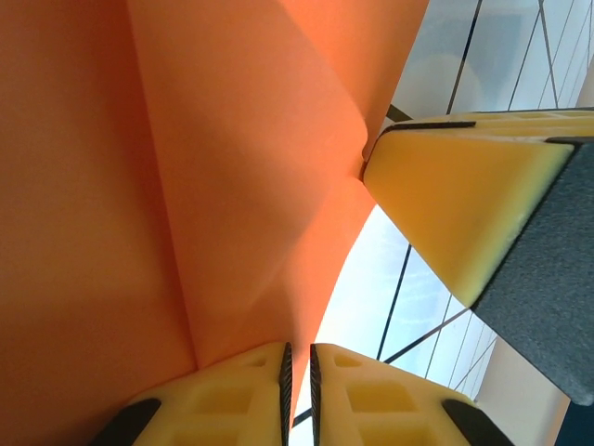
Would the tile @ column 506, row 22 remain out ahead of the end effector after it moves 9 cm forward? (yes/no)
yes
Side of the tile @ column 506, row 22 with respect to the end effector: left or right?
right
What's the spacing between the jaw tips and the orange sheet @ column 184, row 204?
roughly 5.4 cm
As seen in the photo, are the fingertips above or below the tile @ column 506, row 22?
below
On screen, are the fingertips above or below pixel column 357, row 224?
below
